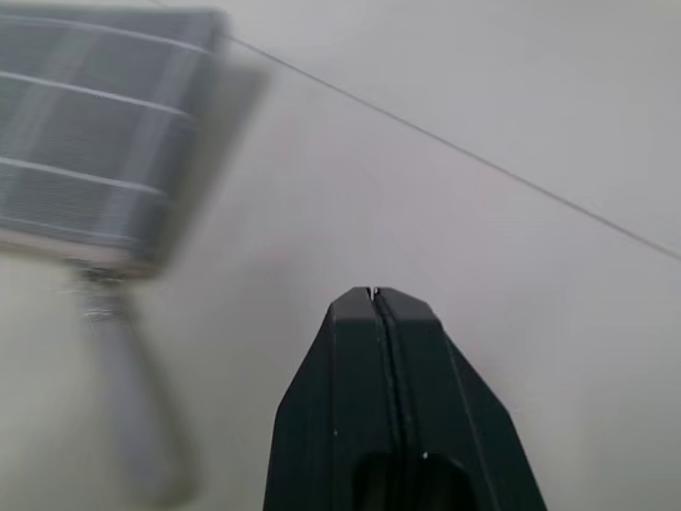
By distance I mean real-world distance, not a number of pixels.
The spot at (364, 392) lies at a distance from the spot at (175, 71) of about 170 millimetres.
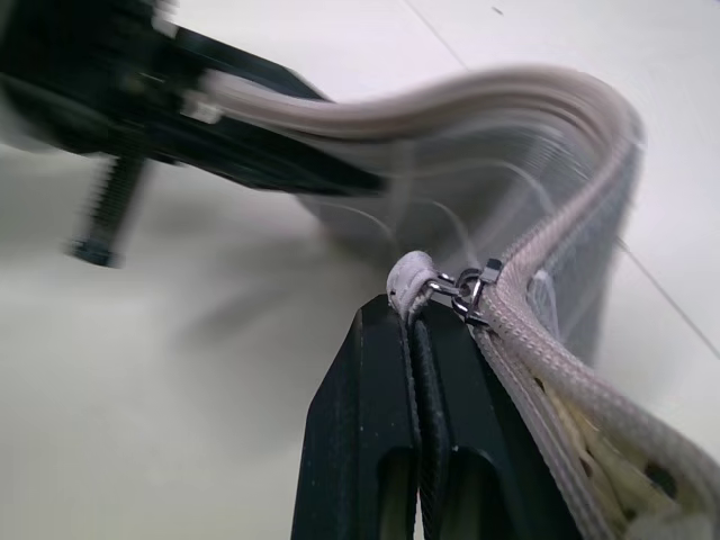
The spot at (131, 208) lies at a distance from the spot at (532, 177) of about 121 millimetres.
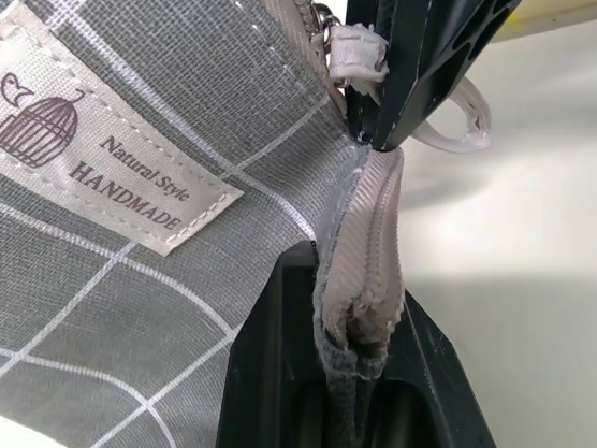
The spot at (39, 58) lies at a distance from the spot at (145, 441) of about 104 millimetres.
